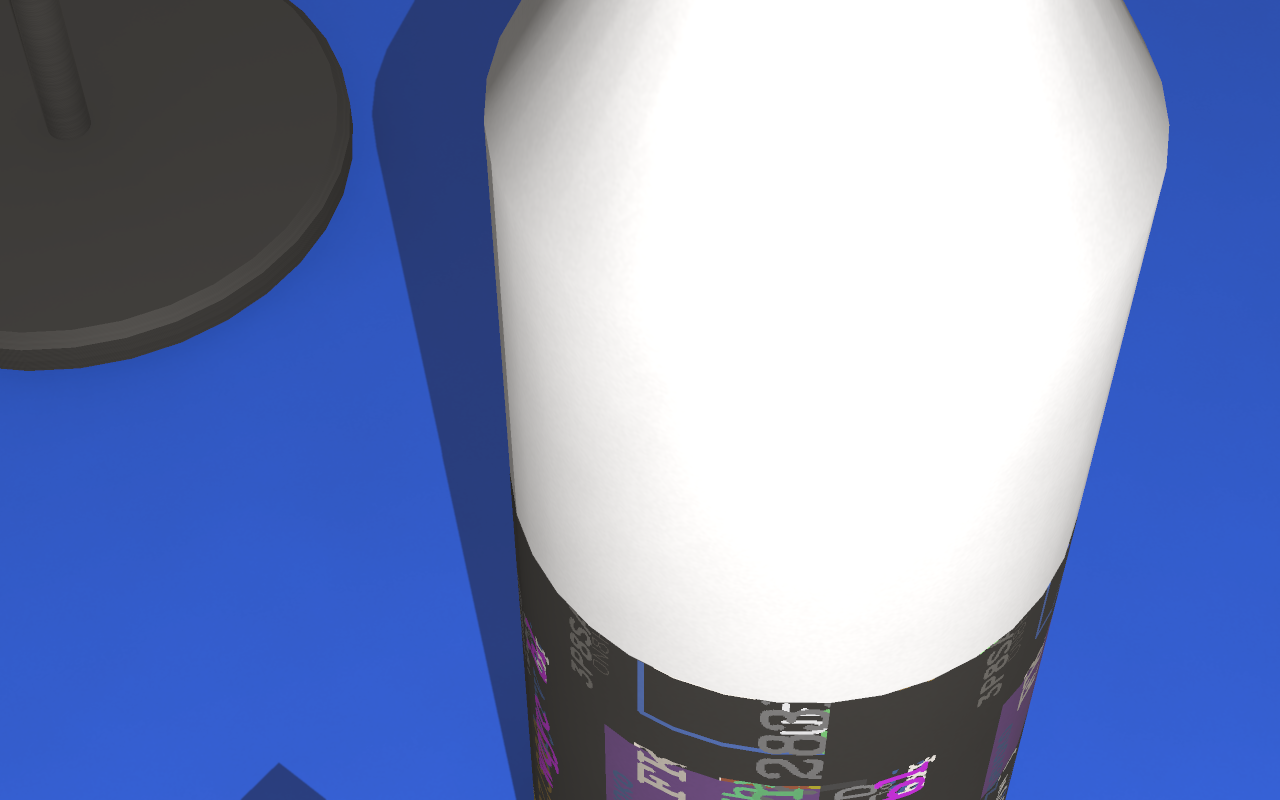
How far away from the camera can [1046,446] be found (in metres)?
0.31

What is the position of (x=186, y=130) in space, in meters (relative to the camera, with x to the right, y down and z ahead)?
(-0.116, -0.069, 0.605)

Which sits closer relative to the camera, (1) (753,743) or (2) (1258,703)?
(1) (753,743)

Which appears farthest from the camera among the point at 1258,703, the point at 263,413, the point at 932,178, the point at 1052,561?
the point at 263,413

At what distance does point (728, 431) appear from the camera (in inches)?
11.51

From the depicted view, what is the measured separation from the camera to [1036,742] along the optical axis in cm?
51.3

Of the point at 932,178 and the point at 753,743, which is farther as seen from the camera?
the point at 753,743

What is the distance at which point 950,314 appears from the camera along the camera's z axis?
278 millimetres

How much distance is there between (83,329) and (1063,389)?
323 millimetres

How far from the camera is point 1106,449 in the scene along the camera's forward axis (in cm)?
56.1

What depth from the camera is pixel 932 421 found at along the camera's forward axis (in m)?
0.29

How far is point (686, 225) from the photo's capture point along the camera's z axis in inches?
10.88

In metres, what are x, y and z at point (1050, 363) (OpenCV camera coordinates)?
(0.051, -0.005, 0.293)

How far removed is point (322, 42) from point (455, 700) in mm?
197

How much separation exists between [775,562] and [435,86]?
34.6 cm

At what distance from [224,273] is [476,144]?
82 mm

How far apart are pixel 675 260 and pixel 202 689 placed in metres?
0.27

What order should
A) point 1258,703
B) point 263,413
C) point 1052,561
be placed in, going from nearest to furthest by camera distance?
point 1052,561 < point 1258,703 < point 263,413

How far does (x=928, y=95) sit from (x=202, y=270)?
13.35 inches

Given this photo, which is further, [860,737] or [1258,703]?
[1258,703]

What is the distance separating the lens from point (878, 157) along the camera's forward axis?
268mm

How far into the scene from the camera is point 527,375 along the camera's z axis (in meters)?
0.32

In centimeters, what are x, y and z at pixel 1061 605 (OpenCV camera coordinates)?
(9.5, 4.6, 53.4)
